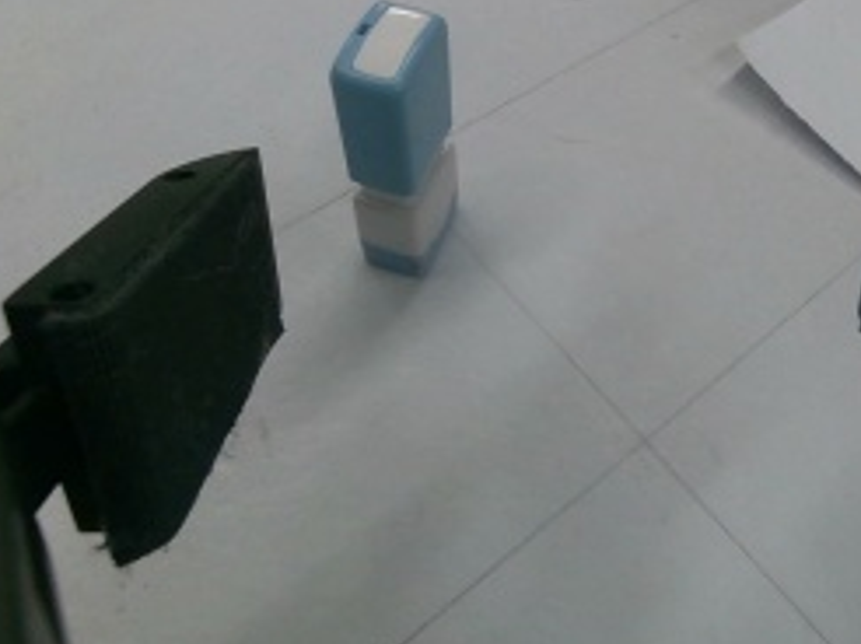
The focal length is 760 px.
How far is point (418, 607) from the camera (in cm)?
13.9
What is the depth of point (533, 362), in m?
0.167
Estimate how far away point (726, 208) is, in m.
0.191
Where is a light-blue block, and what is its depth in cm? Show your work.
Location: (390, 71)
Edges: (390, 5), (390, 194)
Apparent span = 194 − 5 = 189 px
Actual span ≈ 3.5 cm
Depth = focal length × actual span ÷ apparent span = 760 × 3.5 ÷ 189 = 14.1 cm
